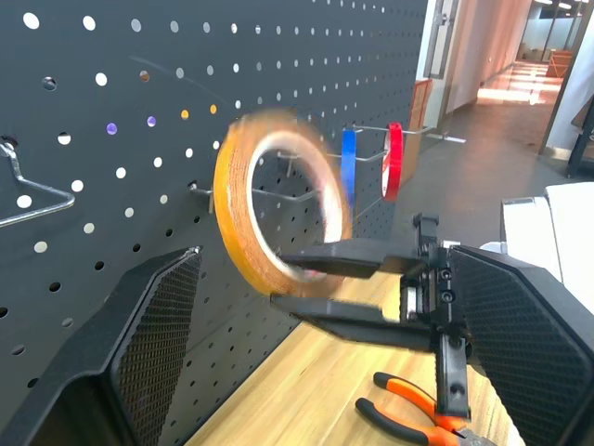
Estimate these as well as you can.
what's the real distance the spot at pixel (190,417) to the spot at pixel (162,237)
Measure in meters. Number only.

0.19

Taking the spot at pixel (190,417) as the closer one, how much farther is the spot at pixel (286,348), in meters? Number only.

0.07

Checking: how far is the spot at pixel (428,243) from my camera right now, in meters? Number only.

0.20

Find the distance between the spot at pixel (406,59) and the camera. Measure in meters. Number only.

0.52

